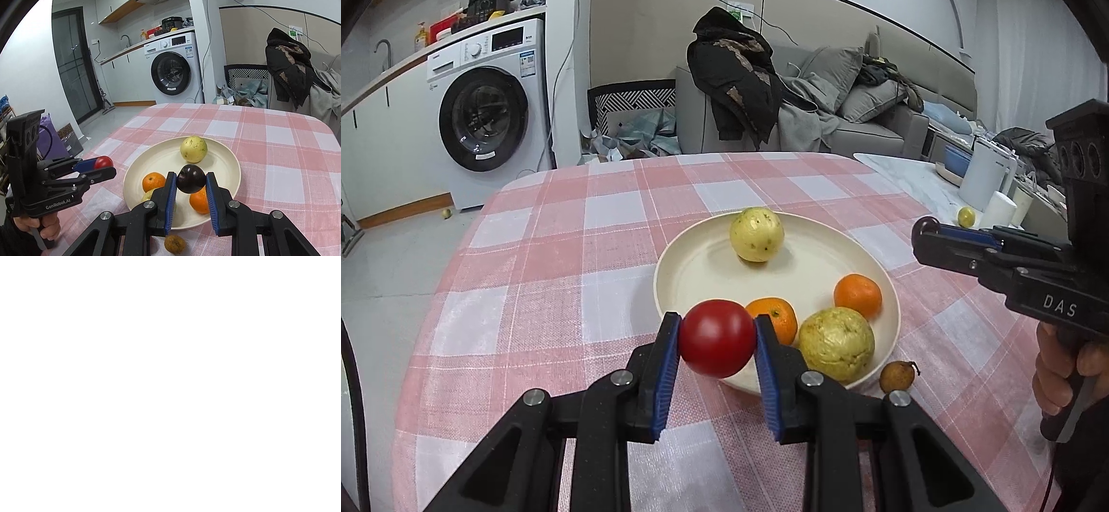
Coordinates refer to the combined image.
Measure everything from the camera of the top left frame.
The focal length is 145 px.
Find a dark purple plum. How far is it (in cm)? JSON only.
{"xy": [192, 178], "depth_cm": 11.3}
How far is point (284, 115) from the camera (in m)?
0.370
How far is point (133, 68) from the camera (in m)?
1.618
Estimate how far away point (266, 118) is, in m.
0.371
